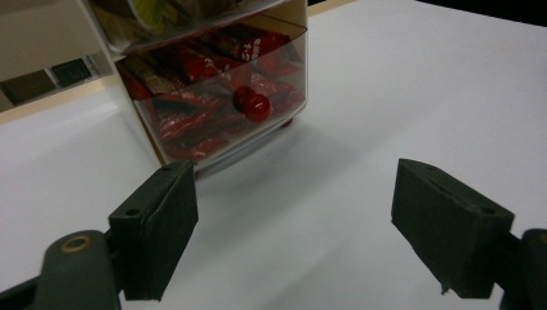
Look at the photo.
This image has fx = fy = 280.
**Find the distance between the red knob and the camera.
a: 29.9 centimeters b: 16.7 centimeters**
b: 16.7 centimeters

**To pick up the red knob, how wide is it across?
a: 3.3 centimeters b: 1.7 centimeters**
b: 1.7 centimeters

